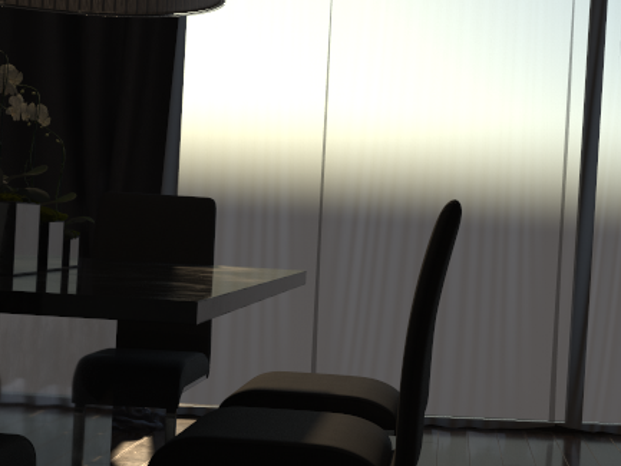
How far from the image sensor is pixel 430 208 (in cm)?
568

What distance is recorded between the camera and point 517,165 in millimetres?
5657

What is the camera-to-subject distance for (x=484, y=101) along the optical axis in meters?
5.70

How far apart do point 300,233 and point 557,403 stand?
141 cm

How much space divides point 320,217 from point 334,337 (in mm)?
545

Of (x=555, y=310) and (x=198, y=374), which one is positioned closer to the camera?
(x=198, y=374)

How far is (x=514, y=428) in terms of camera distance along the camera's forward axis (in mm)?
5684

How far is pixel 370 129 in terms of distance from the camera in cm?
567

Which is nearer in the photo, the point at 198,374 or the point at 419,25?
the point at 198,374

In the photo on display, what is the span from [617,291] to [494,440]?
93 centimetres

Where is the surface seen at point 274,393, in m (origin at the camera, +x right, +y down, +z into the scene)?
(-0.09, 0.39, 3.09)

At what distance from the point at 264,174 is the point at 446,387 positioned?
1.27m

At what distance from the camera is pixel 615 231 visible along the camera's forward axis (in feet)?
18.6

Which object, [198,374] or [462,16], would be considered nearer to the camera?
[198,374]

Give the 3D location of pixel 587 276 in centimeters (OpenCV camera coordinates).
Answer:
(126, 19, 564)

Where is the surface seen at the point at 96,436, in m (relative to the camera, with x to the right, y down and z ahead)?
(-0.55, 0.53, 3.32)

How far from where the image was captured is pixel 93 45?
5.50 meters

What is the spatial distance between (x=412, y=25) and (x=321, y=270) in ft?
3.87

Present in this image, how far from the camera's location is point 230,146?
18.6 feet

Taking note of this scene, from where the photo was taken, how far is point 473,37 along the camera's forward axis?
563 centimetres

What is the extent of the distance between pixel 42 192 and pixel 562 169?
11.2ft
